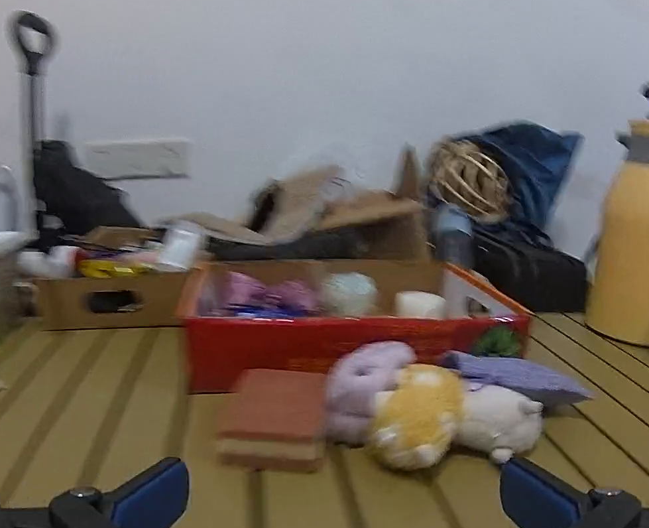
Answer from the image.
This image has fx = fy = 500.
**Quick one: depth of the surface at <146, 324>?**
Around 573mm.

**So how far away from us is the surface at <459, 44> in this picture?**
Around 1151mm.

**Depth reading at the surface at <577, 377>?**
Around 471mm.

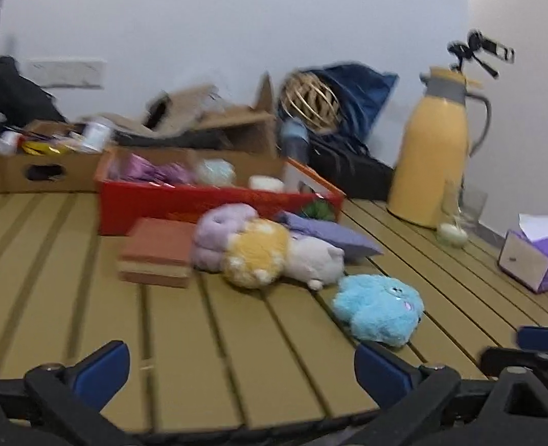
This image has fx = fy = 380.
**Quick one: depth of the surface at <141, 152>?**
Around 613mm.

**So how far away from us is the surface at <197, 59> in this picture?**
Around 1105mm.

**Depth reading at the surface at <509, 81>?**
Around 1619mm.

